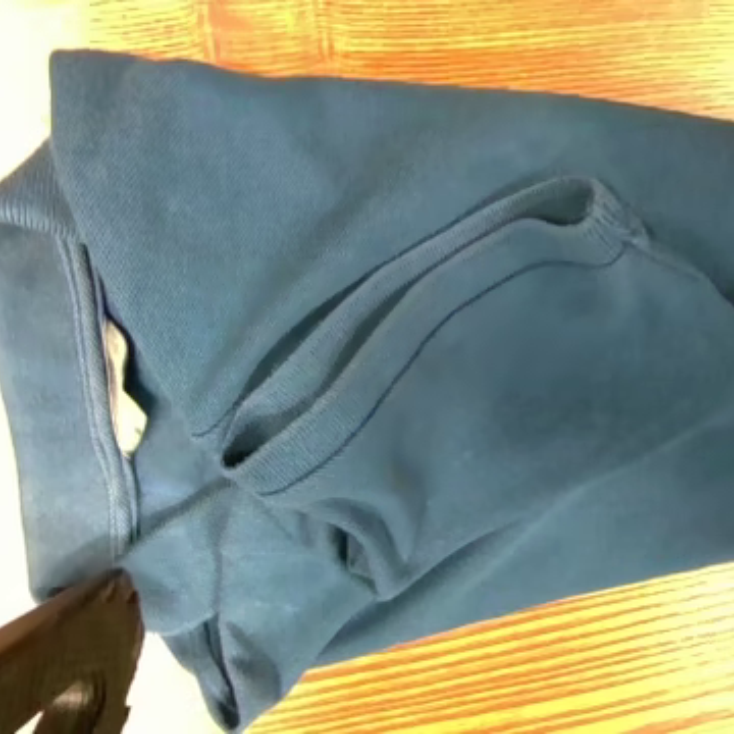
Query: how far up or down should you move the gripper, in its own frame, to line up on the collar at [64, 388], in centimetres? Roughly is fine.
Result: down 3 cm
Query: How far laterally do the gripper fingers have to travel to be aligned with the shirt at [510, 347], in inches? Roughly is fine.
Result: right 1 in
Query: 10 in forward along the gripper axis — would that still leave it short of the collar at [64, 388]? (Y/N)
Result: N
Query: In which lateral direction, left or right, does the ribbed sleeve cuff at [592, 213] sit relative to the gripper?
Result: right
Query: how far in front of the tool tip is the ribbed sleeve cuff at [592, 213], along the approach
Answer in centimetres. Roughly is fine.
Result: roughly 16 cm
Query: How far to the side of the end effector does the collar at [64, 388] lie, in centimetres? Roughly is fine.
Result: left 13 cm
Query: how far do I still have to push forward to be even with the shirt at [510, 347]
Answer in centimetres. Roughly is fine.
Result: roughly 15 cm
